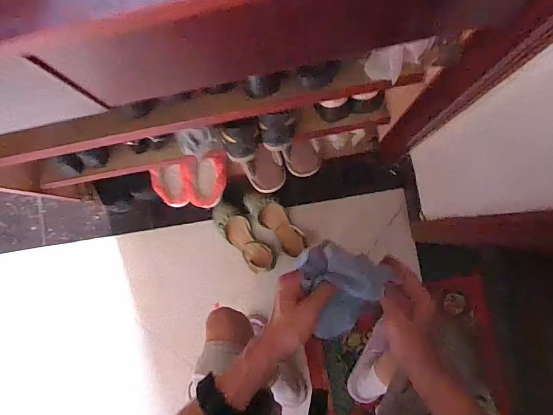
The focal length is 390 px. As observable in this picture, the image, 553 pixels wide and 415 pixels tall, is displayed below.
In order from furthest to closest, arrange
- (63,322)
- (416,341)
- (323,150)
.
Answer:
(63,322) > (323,150) > (416,341)

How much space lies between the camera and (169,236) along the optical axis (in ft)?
4.338

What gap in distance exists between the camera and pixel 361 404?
42.03 inches

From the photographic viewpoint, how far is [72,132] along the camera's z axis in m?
0.685

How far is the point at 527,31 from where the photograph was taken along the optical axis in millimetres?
389

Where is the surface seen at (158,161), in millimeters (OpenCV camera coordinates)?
(-305, -119, 983)

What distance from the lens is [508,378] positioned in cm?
114.5

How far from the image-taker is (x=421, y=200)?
108.4 cm

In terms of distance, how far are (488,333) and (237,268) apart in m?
0.799

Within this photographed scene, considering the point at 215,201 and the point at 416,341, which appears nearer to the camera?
the point at 416,341

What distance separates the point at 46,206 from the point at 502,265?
54.32 inches

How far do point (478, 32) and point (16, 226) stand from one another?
131.6 cm

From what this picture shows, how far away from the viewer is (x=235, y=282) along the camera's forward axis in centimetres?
137.9

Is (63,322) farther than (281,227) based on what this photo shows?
Yes

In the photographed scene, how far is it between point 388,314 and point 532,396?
36.07 inches

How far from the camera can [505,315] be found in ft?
3.765

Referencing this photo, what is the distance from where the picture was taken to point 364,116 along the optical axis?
0.868 metres

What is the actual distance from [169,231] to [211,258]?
179mm

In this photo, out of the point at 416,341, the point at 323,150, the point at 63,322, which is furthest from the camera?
the point at 63,322

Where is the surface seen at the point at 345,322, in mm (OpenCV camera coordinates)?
(201, 336, 1159)

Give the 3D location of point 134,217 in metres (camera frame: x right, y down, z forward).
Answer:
(-0.435, 0.030, 1.165)

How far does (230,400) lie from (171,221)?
2.734 ft

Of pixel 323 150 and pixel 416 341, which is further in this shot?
pixel 323 150
